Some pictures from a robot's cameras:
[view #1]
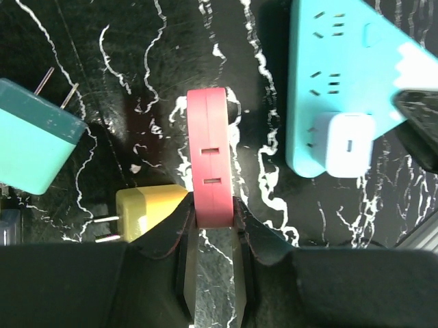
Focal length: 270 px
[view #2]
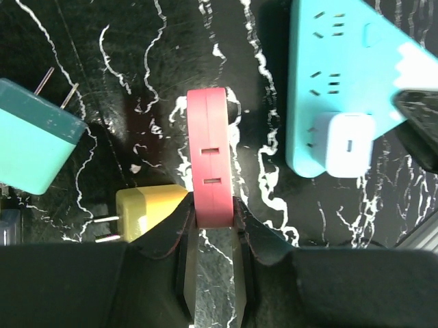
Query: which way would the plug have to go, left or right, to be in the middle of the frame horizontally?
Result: right
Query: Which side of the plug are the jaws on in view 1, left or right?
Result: right
